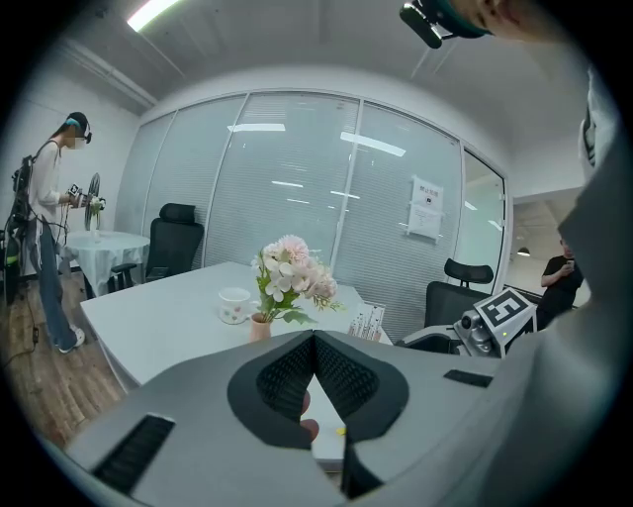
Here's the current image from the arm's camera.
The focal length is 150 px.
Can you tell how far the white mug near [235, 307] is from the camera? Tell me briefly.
Depth: 0.397m.
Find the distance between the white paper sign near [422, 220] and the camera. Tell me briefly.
The white paper sign near [422, 220] sits about 1.074m away.
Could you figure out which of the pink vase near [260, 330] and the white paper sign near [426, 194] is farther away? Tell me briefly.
The farther one is the white paper sign.
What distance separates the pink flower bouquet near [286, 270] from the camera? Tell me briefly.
Maybe 0.212m.
